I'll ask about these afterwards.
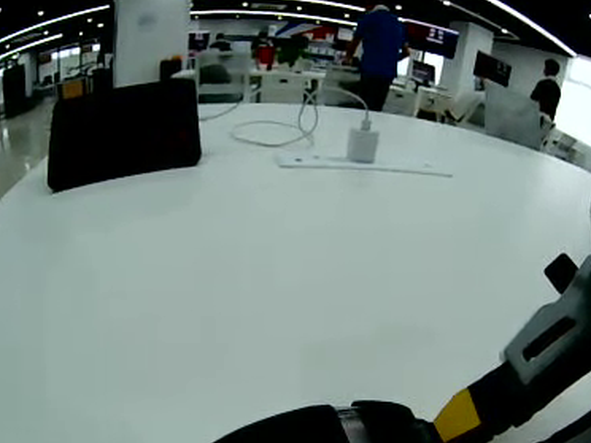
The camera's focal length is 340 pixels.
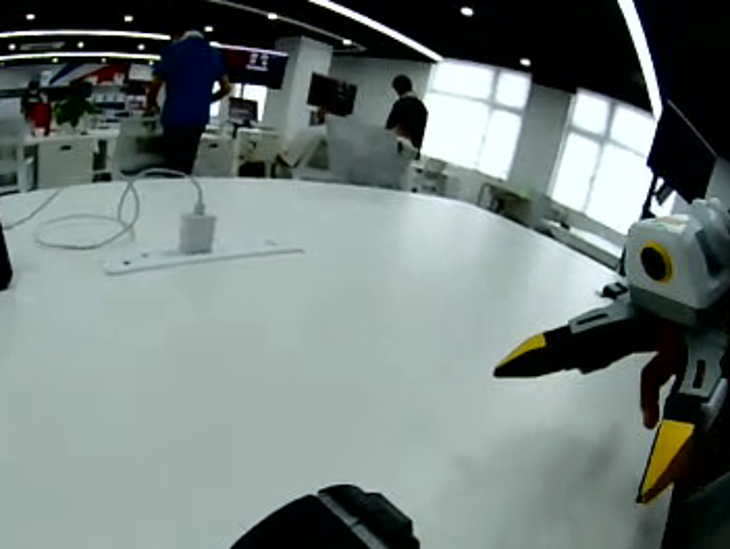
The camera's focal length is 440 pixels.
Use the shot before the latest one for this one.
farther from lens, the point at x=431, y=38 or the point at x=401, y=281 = the point at x=431, y=38
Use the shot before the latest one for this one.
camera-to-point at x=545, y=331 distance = 11 centimeters
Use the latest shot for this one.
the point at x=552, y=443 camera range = 33 centimeters
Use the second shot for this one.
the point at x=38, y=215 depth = 59 centimeters
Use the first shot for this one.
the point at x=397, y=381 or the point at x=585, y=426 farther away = the point at x=397, y=381
